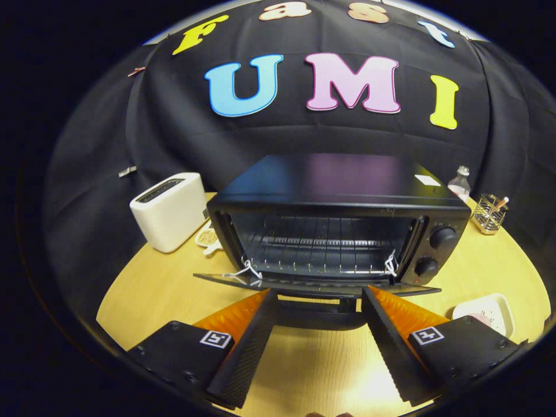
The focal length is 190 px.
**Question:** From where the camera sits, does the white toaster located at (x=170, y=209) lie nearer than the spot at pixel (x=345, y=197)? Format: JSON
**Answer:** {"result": false}

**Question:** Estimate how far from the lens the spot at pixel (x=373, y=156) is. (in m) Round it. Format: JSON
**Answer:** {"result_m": 0.33}

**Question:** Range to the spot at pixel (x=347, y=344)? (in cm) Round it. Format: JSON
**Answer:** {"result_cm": 19}

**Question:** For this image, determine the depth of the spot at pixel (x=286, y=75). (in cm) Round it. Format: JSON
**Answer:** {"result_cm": 54}

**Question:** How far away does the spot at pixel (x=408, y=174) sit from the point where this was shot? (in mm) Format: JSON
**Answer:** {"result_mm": 235}

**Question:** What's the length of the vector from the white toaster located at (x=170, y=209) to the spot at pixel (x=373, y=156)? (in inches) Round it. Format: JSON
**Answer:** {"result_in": 19}

